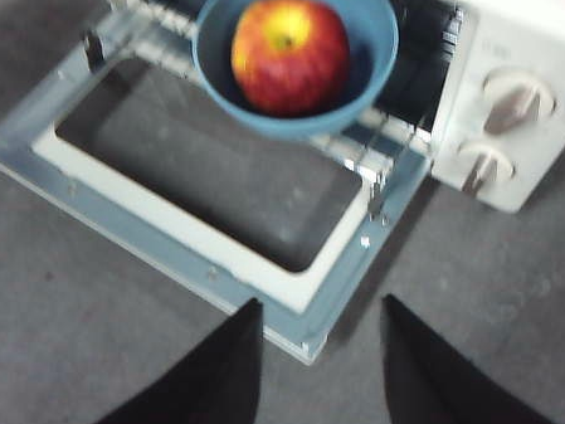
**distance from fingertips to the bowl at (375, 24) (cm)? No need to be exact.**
It measures 25 centimetres.

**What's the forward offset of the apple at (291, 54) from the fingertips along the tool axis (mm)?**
That'd be 225 millimetres.

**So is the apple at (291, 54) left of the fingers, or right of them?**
It's left for the apple at (291, 54).

